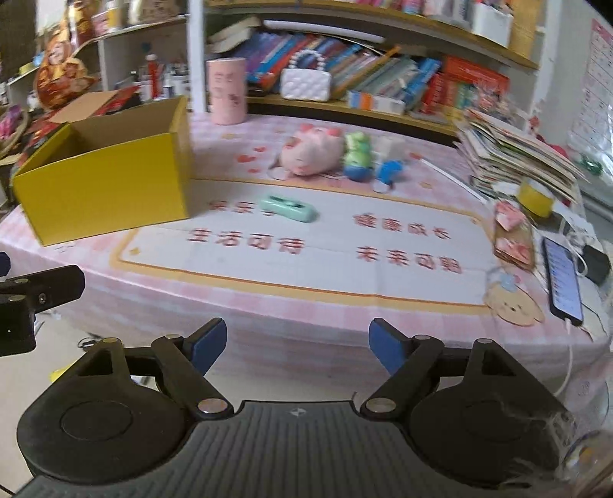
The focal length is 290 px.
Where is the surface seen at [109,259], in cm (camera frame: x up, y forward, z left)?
(-0.6, 29.3, 22.5)

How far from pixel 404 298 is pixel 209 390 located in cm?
25.8

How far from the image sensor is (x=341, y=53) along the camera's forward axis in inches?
24.70

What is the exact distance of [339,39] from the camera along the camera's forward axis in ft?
1.987

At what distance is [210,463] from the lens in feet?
0.130

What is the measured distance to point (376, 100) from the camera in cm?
65.6

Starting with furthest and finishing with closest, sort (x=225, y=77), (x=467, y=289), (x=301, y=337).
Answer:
(x=225, y=77), (x=467, y=289), (x=301, y=337)

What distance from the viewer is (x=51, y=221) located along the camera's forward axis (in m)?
0.277

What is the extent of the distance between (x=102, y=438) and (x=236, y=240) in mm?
297

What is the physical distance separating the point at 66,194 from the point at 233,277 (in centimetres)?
24.3

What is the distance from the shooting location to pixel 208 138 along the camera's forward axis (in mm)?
563

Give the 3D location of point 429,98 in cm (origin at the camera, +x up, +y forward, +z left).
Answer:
(44.7, 66.5, -37.9)

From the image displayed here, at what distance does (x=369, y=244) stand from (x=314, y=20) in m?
0.690

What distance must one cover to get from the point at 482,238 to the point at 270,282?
326 millimetres

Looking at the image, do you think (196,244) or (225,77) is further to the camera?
(225,77)

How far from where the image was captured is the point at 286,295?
278 mm

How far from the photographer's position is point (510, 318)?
264 millimetres

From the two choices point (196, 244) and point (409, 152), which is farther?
point (409, 152)

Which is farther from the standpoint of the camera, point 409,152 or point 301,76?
point 301,76

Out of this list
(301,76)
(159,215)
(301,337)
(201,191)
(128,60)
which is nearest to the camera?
(301,337)

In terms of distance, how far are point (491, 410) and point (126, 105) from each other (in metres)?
0.964

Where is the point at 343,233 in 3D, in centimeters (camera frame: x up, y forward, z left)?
(2.7, 35.3, -5.8)

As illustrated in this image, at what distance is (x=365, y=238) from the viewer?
0.347 metres
